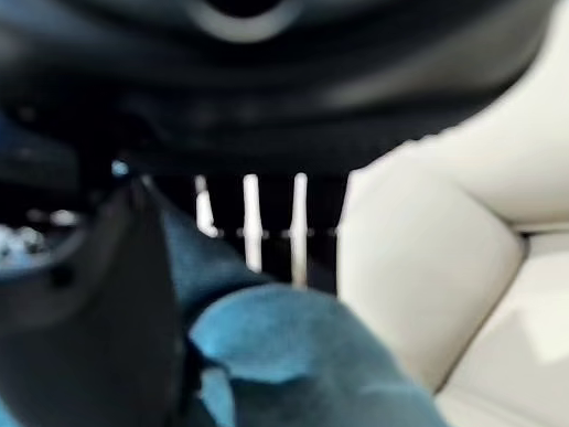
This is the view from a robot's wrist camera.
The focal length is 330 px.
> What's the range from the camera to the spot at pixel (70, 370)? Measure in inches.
Somewhere near 2.3 in.
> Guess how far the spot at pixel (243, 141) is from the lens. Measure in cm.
I'd say 6.7 cm.
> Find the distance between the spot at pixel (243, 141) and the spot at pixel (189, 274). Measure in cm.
approx 4.7 cm
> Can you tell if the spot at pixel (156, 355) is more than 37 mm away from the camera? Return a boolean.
true
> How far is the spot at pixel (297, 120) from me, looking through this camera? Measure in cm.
About 6.4 cm from the camera.
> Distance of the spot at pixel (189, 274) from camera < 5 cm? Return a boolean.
false
